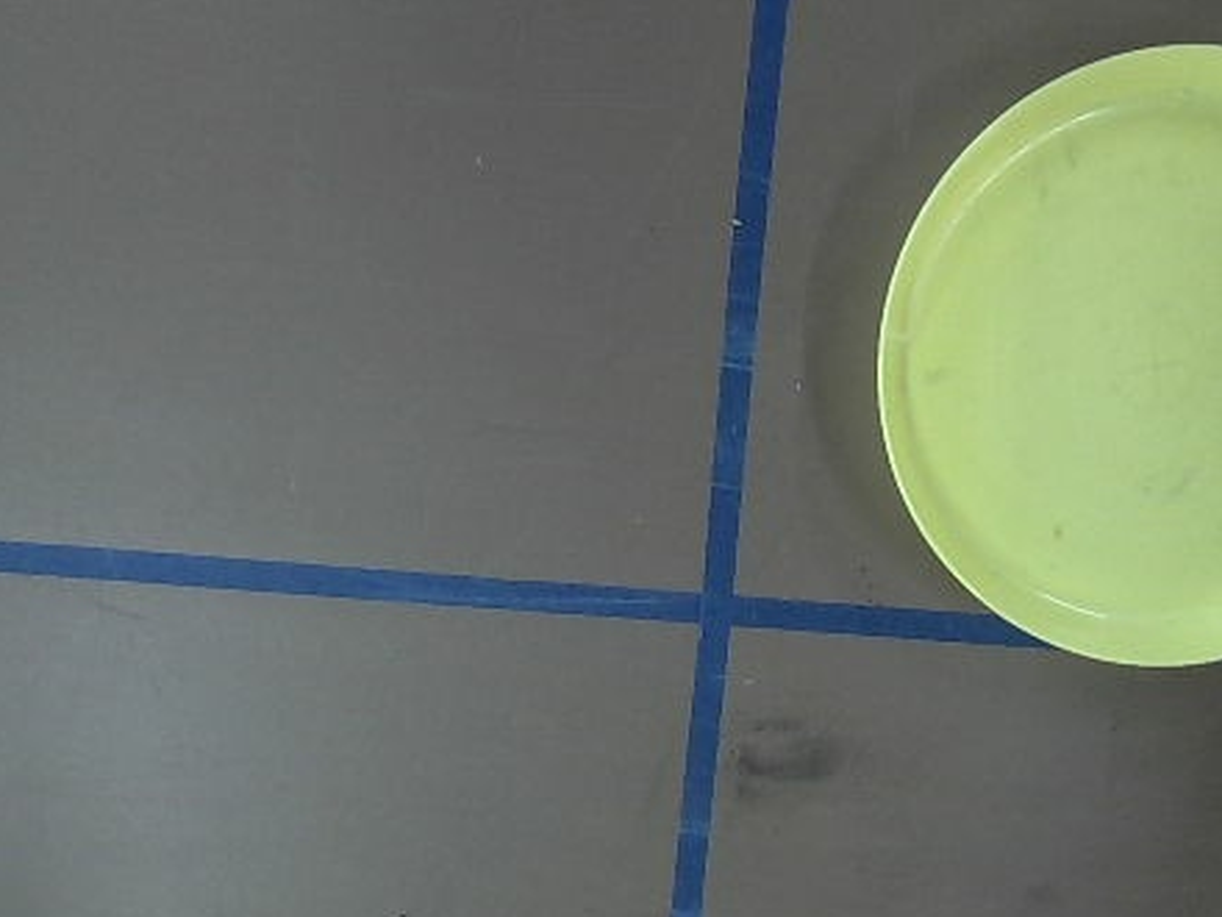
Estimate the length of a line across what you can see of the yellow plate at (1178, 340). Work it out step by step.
Physical size: about 18.4 cm
Edges: (1176, 48), (1176, 662)
Size in pixels = 662 - 48 = 614 px
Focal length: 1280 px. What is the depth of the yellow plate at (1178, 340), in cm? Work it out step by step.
Depth = focal length * physical size / size in pixels = 1280 * 18.4 / 614 = 38.4 cm
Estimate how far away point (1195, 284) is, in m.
0.40
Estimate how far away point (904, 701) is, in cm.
41.6
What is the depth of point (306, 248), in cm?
38.5
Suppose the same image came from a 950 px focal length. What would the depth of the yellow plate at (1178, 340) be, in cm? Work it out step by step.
Depth = focal length * physical size / size in pixels = 950 * 18.4 / 614 = 28.5 cm
